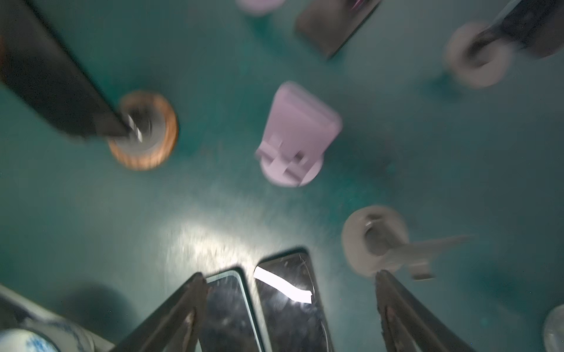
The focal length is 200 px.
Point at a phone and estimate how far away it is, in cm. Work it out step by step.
Pixel: (285, 277)
Edge pixels: (263, 315), (319, 300)
Size in the image = √((319 − 263)² + (315 − 300)²) = 58 px
Real size ≈ 7.4 cm
Distance from the camera = focal length × real size / size in the image = 200 × 7.4 / 58 = 25.5 cm
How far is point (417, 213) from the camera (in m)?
0.261
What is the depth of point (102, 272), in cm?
26.1
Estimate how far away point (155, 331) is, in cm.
6.6
